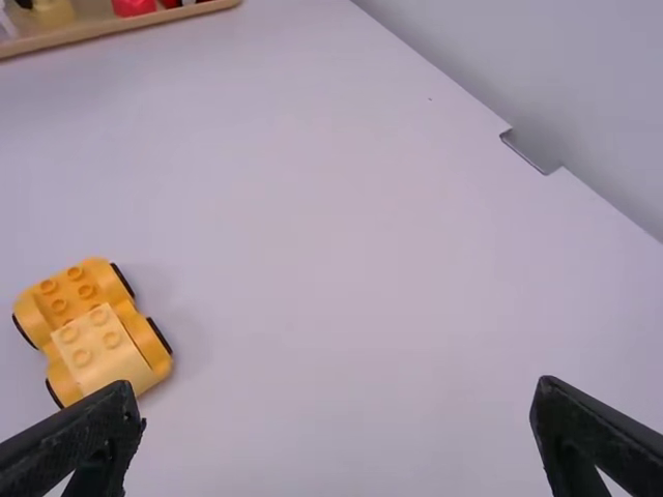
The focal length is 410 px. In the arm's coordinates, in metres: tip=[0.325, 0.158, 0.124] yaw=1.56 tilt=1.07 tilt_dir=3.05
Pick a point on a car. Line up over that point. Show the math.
Car: at (103, 352)
Spot straight below the gripper: (295, 478)
Gap right in the image ≈ -0.106 m
Gap up in the image ≈ 0.052 m
Image right, in the arm's axes = (cos(yaw), sin(yaw)) = (cos(1.56), sin(1.56)) = (0.011, 1.000)
Image up, in the arm's axes = (-sin(yaw), cos(yaw)) = (-1.000, 0.011)
Move = gap right · image right + gap up · image up = -0.106 · (0.011, 1.000) + 0.052 · (-1.000, 0.011) = (-0.053, -0.105) m
Goal = tip + move = (0.325, 0.158) + (-0.053, -0.105) = (0.272, 0.053) m
Distance to move = √((-0.053)² + (-0.105)²) = 0.118 m
Lined up before moving (within 0.02 m)? 0.118 ≥ 0.02, so no
